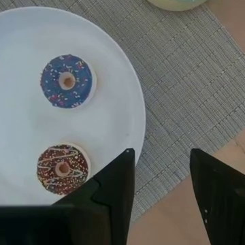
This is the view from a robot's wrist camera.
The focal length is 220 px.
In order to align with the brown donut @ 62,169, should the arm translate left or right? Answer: Left
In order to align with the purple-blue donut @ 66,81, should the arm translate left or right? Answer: Left
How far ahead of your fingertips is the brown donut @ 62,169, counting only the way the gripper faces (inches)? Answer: 2.9in
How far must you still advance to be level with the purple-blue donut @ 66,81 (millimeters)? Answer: 96mm
